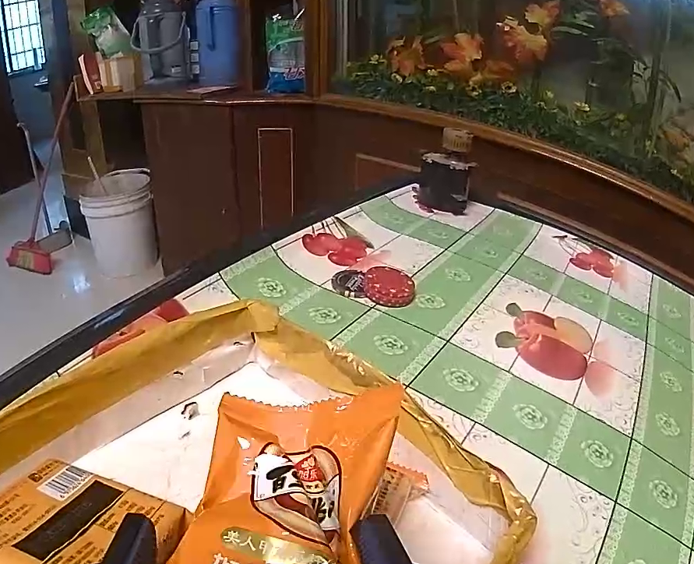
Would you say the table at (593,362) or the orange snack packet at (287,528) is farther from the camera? The farther one is the table.
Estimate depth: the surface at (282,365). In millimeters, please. Roughly 250 mm.
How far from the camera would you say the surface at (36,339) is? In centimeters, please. The surface at (36,339) sits about 142.9 cm away.
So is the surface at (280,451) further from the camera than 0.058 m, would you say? yes
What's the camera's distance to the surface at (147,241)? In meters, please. I'd estimate 1.787 m.
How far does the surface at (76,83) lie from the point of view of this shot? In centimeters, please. It's 162.8 cm away.
